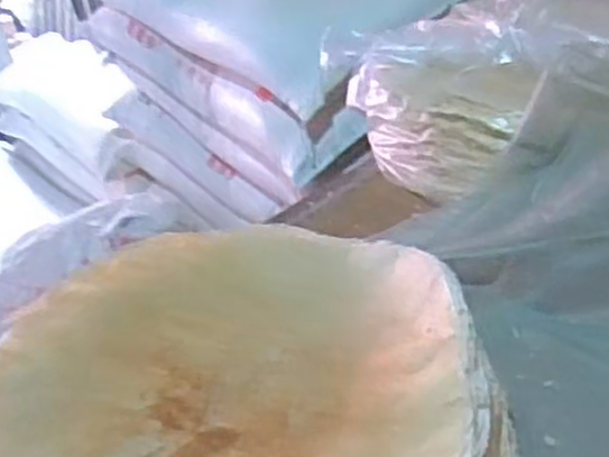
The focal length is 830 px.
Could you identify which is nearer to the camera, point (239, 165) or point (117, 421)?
point (117, 421)

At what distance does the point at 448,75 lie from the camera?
3.076 ft

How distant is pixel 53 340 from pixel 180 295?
0.316 ft

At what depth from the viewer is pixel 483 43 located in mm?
945

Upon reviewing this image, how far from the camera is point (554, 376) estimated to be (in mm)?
682

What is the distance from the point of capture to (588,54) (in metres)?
0.72

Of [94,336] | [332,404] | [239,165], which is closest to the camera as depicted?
[332,404]

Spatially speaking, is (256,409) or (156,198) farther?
(156,198)

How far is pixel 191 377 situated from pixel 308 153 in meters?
0.74

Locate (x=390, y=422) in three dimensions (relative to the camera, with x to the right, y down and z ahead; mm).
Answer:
(54, 120, 515)

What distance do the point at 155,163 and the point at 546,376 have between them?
52.29 inches

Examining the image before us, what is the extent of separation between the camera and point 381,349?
0.56m

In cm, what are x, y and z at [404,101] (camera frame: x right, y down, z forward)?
(11.0, -14.0, 90.4)

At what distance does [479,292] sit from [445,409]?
324 mm

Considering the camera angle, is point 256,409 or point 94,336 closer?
point 256,409

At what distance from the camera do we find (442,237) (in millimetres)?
788

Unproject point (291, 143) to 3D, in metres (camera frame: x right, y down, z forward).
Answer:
(-0.020, -0.135, 1.317)

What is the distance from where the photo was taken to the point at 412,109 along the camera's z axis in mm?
901

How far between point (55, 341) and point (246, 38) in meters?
0.83

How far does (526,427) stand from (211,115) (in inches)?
41.91

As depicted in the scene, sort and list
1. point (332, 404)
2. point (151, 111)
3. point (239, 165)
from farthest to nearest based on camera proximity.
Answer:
point (151, 111) → point (239, 165) → point (332, 404)

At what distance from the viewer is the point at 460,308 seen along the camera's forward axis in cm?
54.5

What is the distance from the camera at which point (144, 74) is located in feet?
5.67
